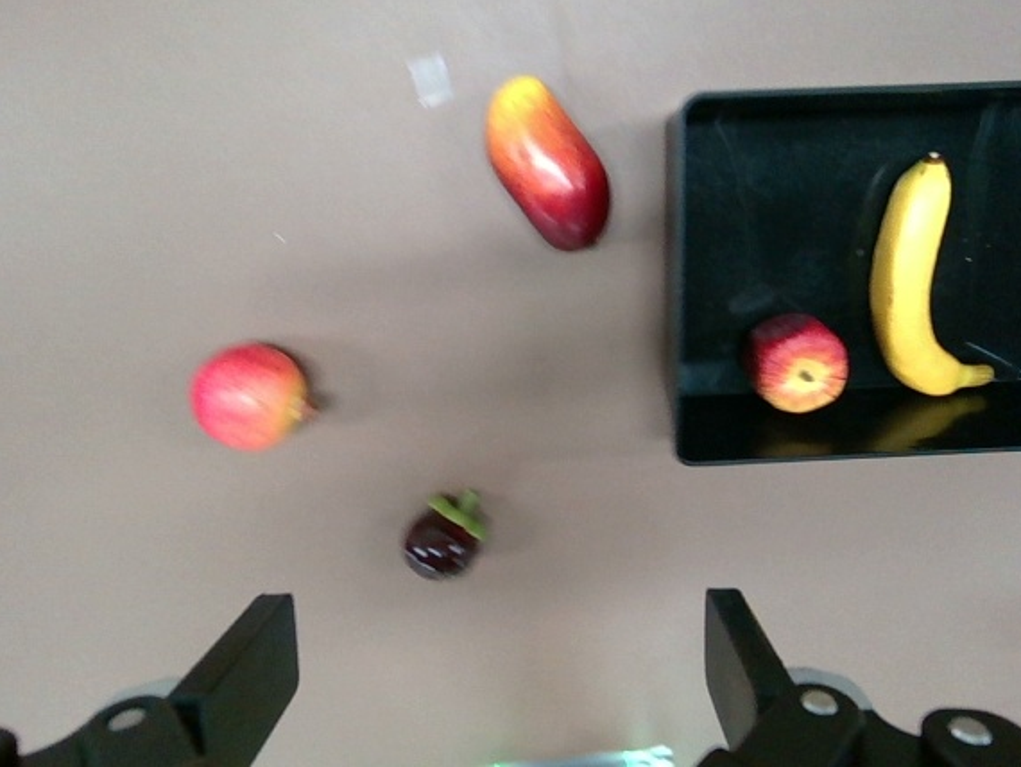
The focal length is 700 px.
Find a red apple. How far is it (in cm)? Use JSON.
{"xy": [796, 359], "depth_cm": 48.9}
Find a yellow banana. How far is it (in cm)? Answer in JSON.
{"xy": [914, 219], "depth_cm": 49.0}
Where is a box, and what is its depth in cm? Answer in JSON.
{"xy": [783, 176], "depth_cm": 51.0}
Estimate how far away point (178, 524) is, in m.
0.596
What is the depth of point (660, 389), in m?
0.563
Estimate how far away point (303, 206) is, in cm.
51.1
